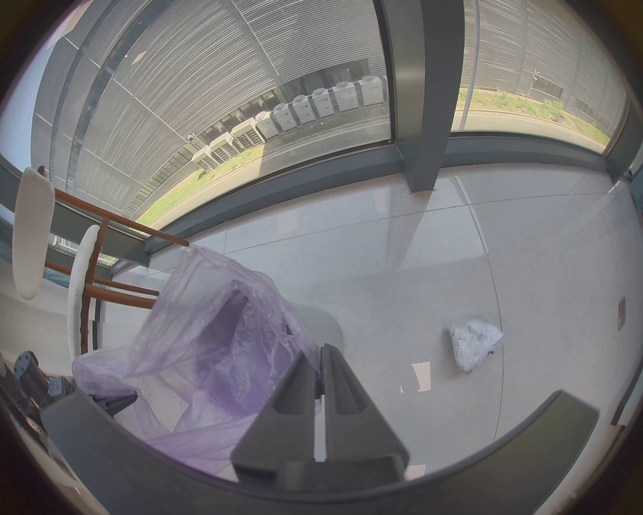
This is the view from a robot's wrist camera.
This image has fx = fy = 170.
Given the point at (176,245) and the point at (270,213), return the one closer to the camera. -> the point at (270,213)
Is the point at (296,170) located more distant from the camera compared to the point at (434,317)? -> yes
Compute the depth of the point at (466,219) in camera coordinates. Roughly is fine. -> 36 centimeters
how far apart the point at (466,219) and the point at (296,170)
Roughly is fine. -> 51 centimeters
With the point at (449,284) as zero, what's the depth of the point at (401,208)? Roughly is fine. -> 9 centimeters
